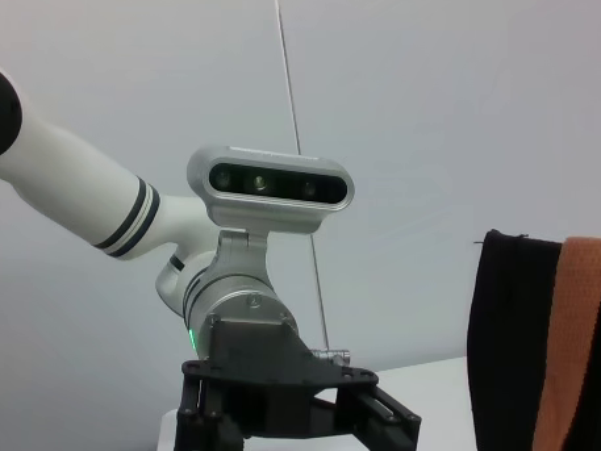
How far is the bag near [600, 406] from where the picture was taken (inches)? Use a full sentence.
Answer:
From the viewpoint of this photo, the bag near [600, 406] is 11.9 inches away.
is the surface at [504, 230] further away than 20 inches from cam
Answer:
yes
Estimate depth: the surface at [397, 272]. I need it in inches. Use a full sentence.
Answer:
The camera sees the surface at [397, 272] at a depth of 34.7 inches.
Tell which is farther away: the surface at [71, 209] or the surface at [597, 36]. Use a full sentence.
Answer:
Depth comparison of the surface at [71, 209] and the surface at [597, 36]: the farther is the surface at [597, 36].
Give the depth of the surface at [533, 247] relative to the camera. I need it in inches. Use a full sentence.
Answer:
Looking through the camera, the surface at [533, 247] is about 13.1 inches away.
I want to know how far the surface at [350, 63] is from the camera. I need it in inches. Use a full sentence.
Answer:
The surface at [350, 63] lies at roughly 33.6 inches from the camera.
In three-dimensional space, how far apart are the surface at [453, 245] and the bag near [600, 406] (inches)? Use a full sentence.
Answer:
Measured in 3D, the distance from the surface at [453, 245] to the bag near [600, 406] is 23.1 inches.
